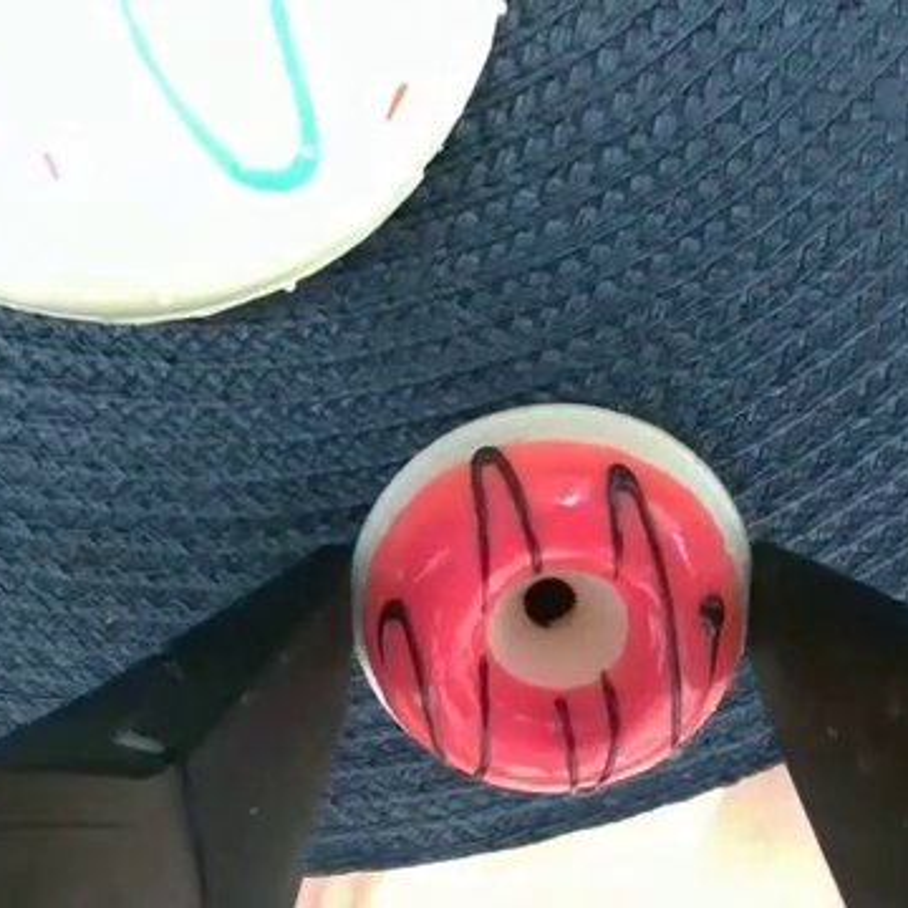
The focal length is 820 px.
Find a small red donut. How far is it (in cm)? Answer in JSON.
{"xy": [551, 576], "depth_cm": 9.1}
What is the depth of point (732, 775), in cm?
12.2
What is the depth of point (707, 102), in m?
0.101
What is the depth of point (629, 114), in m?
0.101
